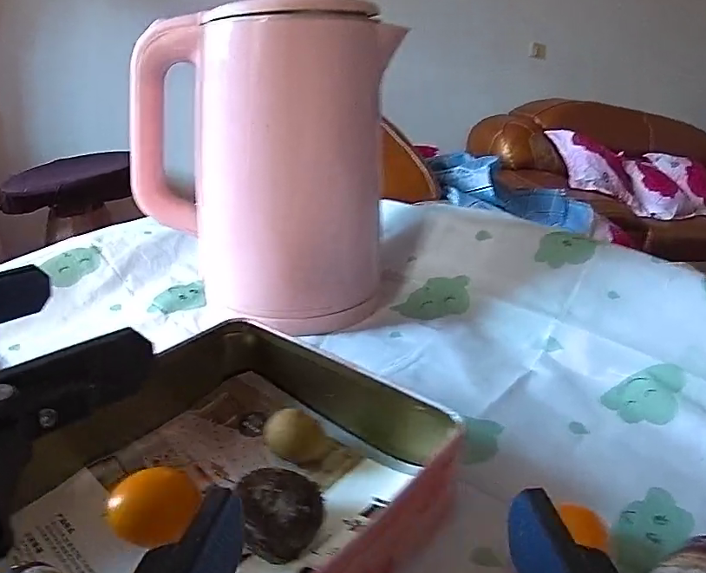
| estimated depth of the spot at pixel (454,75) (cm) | 257 |
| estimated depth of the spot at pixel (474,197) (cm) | 135 |
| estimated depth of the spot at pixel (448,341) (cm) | 36 |
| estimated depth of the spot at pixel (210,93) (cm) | 33 |
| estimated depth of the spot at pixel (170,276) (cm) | 45 |
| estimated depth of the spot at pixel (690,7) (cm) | 274 |
